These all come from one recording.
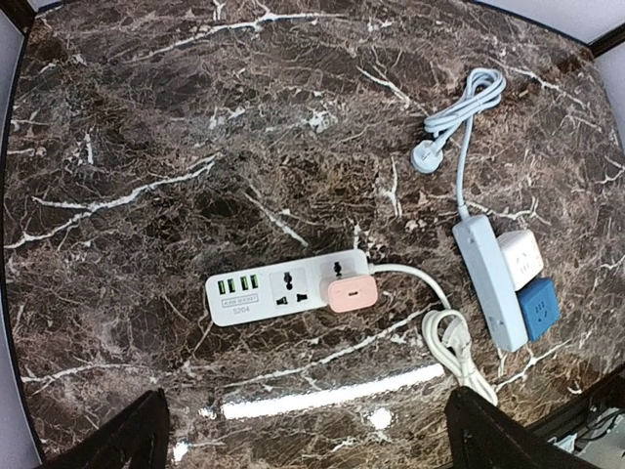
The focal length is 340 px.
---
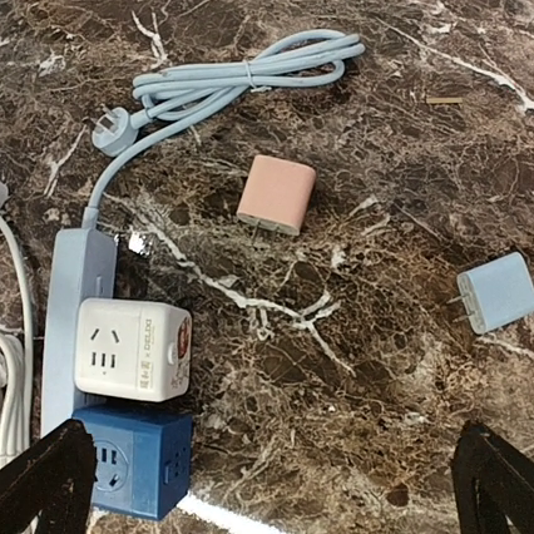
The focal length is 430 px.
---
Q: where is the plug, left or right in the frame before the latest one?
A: right
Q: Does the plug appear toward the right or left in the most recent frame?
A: left
